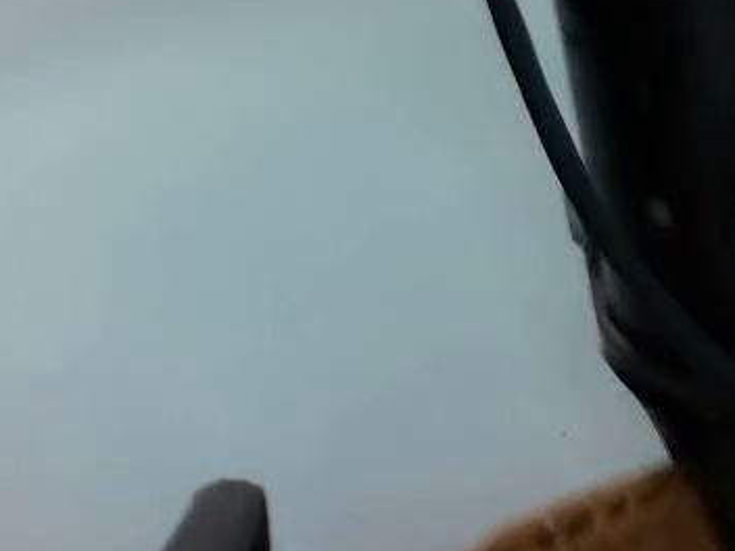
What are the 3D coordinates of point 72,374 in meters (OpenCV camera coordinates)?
(-0.110, 0.037, 0.474)

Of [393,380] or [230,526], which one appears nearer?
[230,526]

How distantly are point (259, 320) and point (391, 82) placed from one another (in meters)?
0.131

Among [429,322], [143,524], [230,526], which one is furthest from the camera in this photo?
[429,322]

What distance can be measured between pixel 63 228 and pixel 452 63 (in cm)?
18.5

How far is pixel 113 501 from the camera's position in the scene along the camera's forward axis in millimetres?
452

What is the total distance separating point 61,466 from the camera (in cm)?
45.6

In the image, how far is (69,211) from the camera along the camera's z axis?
0.509m

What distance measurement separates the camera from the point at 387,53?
1.847 feet

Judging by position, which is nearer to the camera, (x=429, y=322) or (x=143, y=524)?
(x=143, y=524)

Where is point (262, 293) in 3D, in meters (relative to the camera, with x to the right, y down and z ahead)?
(-0.041, 0.007, 0.498)

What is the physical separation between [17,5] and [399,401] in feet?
0.820

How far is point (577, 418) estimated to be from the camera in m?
0.483

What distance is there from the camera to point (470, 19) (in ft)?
1.892

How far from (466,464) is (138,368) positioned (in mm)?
127

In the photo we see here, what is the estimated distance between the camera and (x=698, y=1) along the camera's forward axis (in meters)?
0.291

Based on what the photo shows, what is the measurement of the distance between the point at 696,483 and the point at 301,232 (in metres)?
0.195

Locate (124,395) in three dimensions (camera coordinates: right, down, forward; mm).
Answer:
(-90, 45, 472)

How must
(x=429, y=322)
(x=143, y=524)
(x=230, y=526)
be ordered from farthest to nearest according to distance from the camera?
(x=429, y=322), (x=143, y=524), (x=230, y=526)

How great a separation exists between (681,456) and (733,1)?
0.445 ft

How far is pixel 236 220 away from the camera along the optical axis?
513mm

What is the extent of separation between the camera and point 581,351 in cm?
49.7

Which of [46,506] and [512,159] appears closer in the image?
[46,506]
